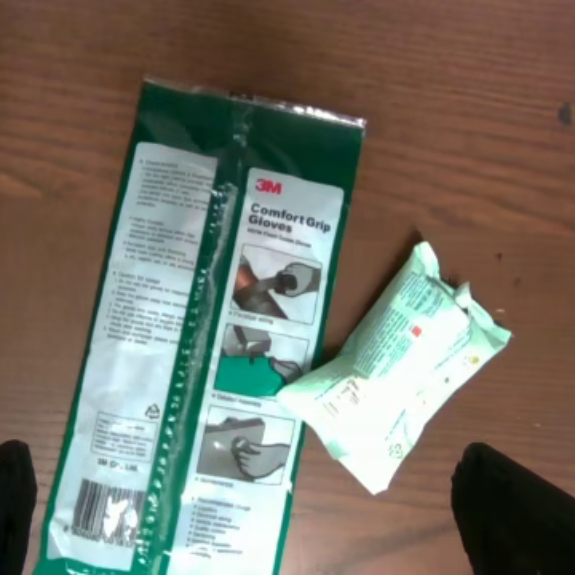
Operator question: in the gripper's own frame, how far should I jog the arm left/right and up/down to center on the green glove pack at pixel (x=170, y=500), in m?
Left: 0.038 m, then down: 0.156 m.
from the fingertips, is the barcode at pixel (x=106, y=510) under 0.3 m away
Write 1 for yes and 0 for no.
1
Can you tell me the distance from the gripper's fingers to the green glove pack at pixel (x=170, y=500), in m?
0.208 m.
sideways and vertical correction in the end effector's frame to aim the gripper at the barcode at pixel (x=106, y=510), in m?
Left: 0.072 m, then down: 0.157 m.
